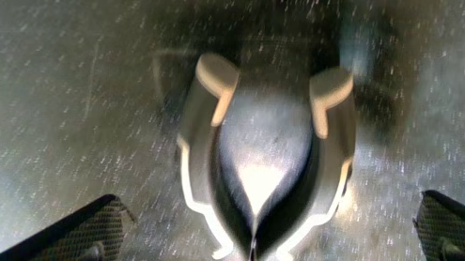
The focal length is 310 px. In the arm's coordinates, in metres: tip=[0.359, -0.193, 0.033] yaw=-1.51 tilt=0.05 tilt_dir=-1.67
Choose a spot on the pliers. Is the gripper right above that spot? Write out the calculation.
Pliers: pixel (193, 151)
Where the gripper would land: (263, 166)
Error right in the picture ~ -0.023 m
Error up in the picture ~ 0.014 m
Picture right, in the arm's axes = (cos(yaw), sin(yaw)) = (cos(-1.51), sin(-1.51)) = (0.061, -0.998)
Picture up, in the arm's axes = (-sin(yaw), cos(yaw)) = (0.998, 0.061)
Move = error right * picture right + error up * picture up = -0.023 * (0.061, -0.998) + 0.014 * (0.998, 0.061) = (0.013, 0.024) m
New position = tip + move = (0.359, -0.193) + (0.013, 0.024) = (0.372, -0.169) m
Length of the move = sqrt(0.013**2 + 0.024**2) = 0.027 m
Lined up (within 0.02 m)? 0.027 >= 0.02, so no
